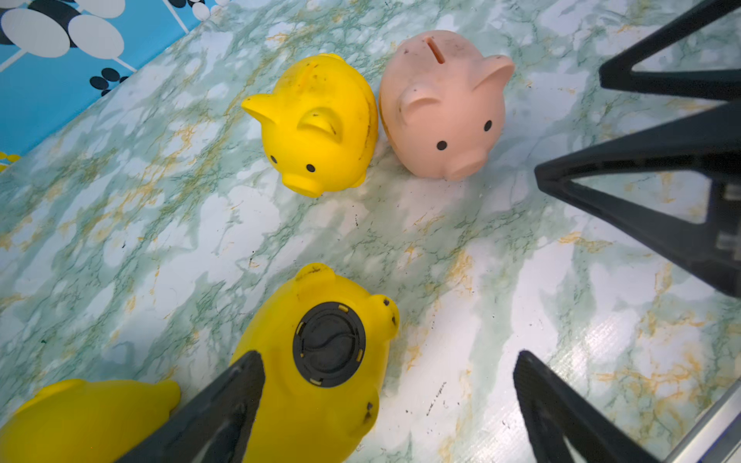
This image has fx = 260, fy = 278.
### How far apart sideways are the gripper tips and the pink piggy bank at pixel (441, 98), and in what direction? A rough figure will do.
right by 0.04 metres

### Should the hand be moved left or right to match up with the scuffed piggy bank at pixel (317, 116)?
left

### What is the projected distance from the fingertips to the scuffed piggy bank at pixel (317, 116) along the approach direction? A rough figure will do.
0.13 metres

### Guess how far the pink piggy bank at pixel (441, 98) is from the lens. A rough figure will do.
0.18 metres

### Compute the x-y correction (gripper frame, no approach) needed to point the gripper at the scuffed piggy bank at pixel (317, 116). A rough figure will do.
left by 0.05 metres, up by 0.07 metres

